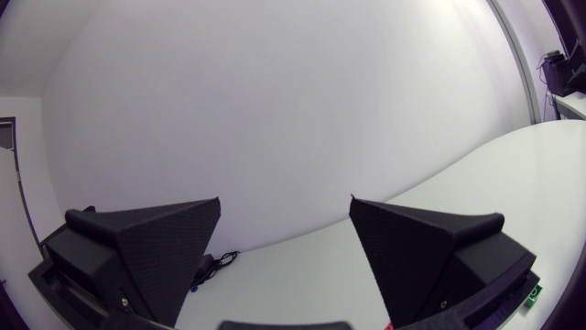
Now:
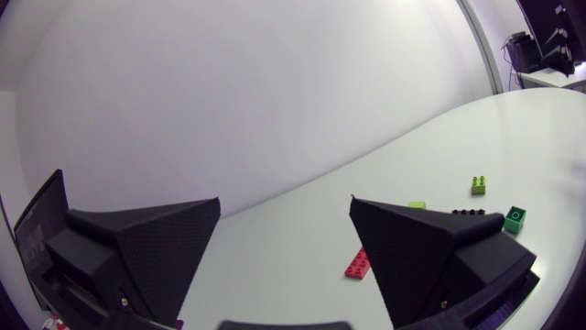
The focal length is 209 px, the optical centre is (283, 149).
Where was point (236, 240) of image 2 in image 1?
[277, 278]
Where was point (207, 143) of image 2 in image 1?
[248, 175]
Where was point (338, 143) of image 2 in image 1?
[382, 179]
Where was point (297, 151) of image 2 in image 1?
[340, 187]
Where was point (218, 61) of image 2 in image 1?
[259, 89]
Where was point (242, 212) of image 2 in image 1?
[281, 243]
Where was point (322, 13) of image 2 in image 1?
[368, 37]
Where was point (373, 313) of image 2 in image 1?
out of view
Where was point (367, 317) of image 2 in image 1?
out of view
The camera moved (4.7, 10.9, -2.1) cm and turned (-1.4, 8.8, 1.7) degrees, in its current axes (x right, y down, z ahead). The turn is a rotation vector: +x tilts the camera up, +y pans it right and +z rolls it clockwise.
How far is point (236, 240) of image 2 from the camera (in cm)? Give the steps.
In image 1: (277, 278)
Lens distortion: too large to triangulate
Estimated depth ≈ 56.0 cm
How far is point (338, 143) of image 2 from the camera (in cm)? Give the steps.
In image 1: (382, 179)
Lens distortion: too large to triangulate
Estimated depth ≈ 79.6 cm
